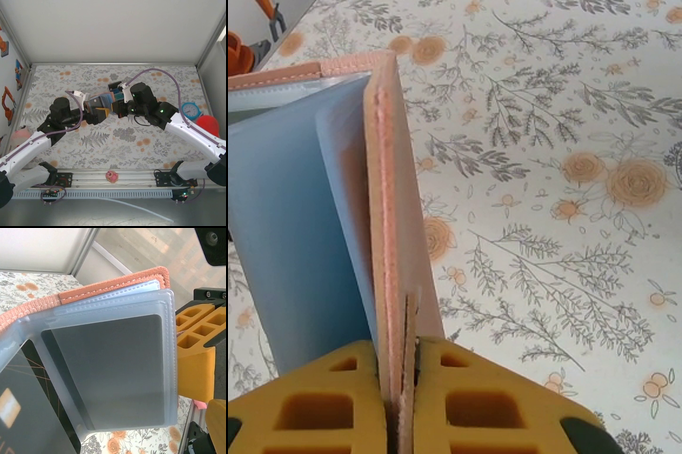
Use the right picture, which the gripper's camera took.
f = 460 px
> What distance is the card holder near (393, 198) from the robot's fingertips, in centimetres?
Close to 3.8 centimetres.
